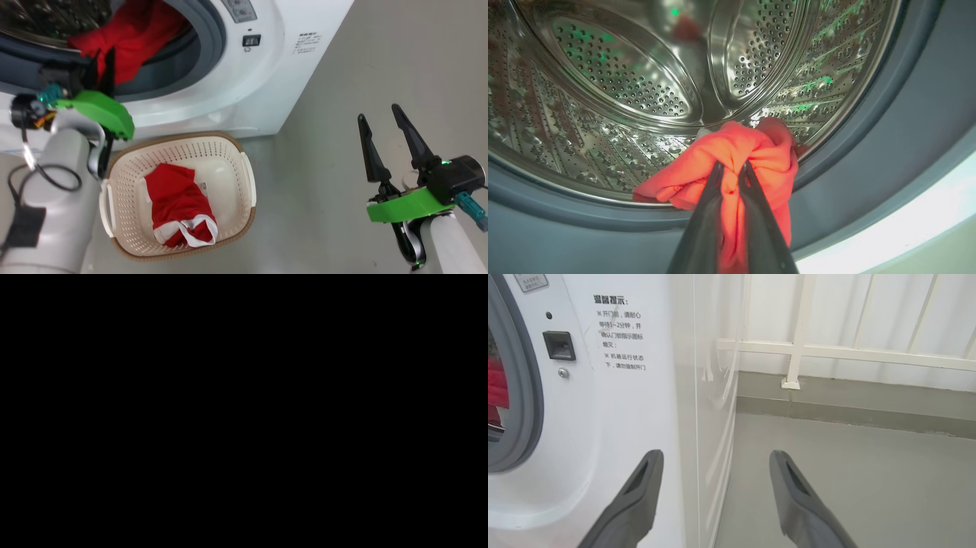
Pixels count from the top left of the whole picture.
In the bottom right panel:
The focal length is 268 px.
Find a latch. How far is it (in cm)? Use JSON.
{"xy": [558, 345], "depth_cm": 21.8}
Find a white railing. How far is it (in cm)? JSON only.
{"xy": [877, 354], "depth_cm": 101.2}
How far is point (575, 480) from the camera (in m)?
0.298
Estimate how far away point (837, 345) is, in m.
1.132
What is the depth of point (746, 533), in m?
0.631
